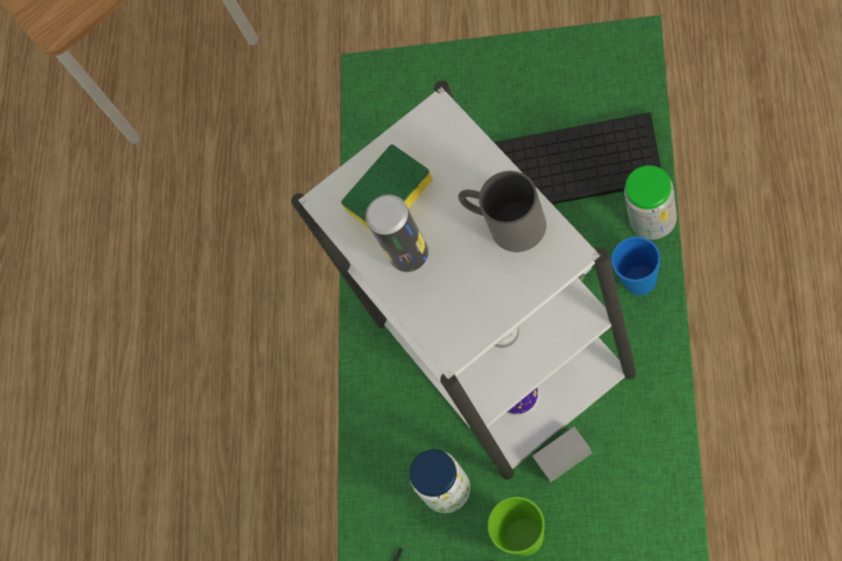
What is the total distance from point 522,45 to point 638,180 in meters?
0.413

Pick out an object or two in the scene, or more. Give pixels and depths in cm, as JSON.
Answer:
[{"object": "sponge", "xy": [388, 180], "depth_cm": 191.4}, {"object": "block", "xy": [562, 454], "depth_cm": 222.7}]

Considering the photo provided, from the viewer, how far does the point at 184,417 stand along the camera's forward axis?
3275 millimetres

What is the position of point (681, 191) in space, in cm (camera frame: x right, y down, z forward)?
(57.5, -19.7, 322.5)

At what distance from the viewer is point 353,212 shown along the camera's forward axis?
1912 mm

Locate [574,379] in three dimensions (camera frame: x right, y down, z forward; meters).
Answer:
(0.242, 0.157, 2.293)

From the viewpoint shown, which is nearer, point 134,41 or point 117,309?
point 117,309

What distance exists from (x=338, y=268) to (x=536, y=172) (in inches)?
17.39

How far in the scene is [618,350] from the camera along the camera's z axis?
2.161m

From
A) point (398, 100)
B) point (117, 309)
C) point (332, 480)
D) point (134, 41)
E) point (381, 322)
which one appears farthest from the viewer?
point (134, 41)

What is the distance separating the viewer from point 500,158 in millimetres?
1925

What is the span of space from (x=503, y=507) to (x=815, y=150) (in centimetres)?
140.4

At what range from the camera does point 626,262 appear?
2325mm

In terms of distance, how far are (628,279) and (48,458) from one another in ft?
5.330

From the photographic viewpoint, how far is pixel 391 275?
1.896 meters

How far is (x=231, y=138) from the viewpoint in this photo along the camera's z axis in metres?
3.518

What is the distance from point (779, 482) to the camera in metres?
2.949
